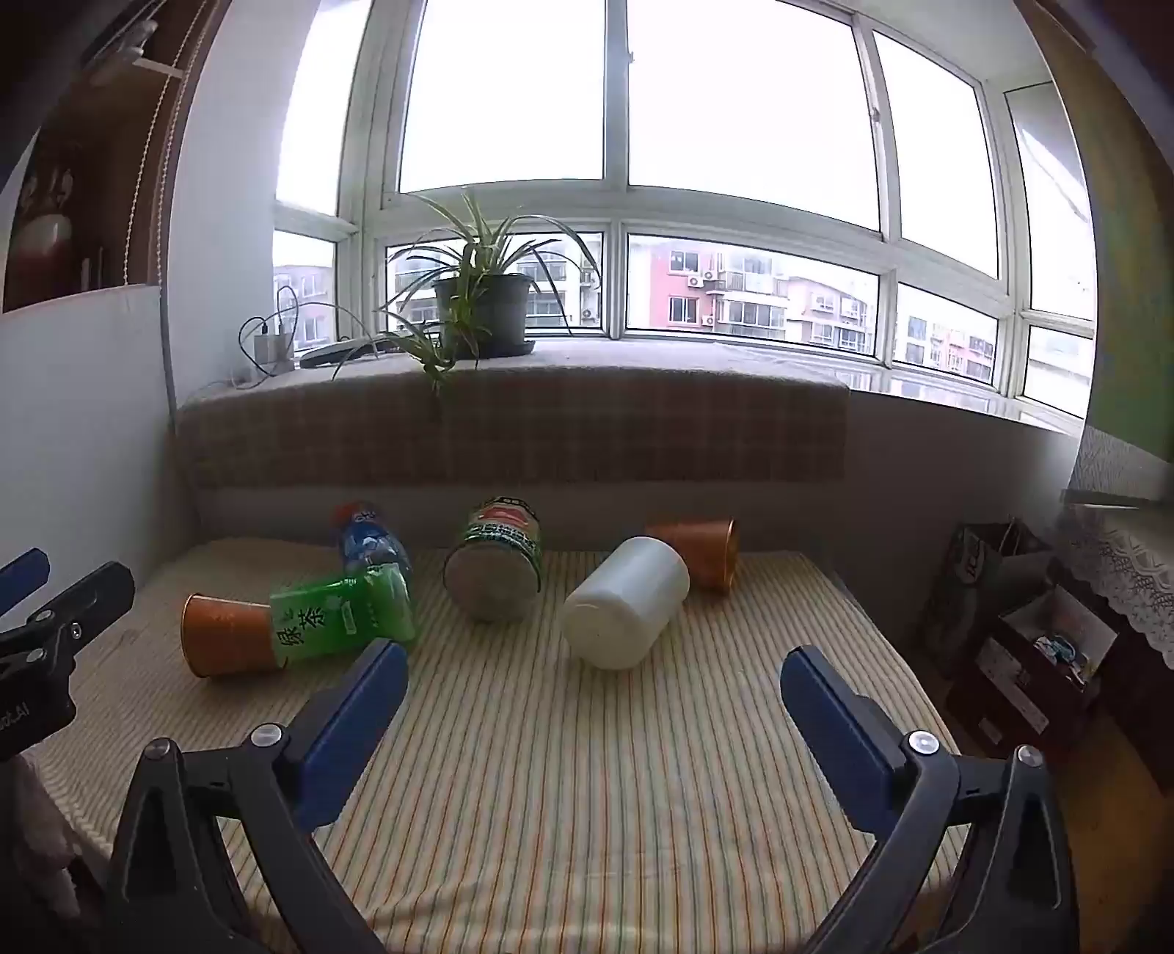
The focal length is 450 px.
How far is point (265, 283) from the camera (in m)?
0.633
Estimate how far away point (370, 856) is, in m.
0.175
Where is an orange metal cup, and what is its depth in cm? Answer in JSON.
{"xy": [706, 544], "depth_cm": 40.7}
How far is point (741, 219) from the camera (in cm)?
105.1
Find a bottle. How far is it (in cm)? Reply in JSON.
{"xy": [365, 541], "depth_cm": 38.1}
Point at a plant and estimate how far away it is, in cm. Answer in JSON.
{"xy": [483, 256], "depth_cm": 53.8}
